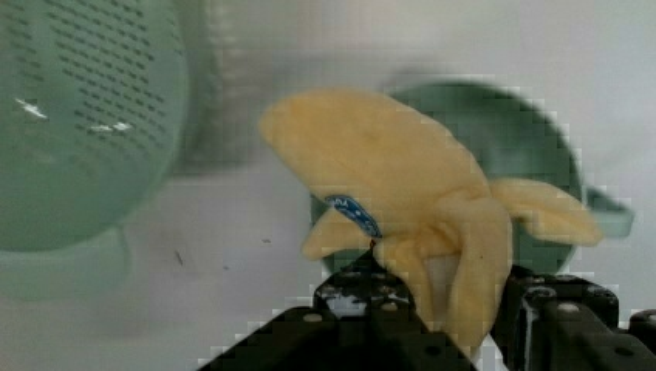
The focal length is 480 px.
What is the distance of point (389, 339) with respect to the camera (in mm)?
92

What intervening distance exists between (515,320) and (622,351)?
4.8 cm

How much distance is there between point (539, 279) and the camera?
0.138m

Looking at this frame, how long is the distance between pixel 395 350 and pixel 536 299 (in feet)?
0.190

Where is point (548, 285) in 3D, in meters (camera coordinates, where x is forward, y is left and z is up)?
(0.133, -0.059, -0.029)

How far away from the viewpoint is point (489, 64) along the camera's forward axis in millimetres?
277

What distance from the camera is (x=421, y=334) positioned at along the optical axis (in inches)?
3.60

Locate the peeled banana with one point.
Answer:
(403, 186)

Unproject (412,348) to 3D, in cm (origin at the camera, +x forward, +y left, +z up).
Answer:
(8.5, -1.3, -3.0)

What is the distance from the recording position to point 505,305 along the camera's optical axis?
0.142 m

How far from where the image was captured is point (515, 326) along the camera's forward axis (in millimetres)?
135

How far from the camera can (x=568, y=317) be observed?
0.113 meters

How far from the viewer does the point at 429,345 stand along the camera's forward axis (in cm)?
8.6
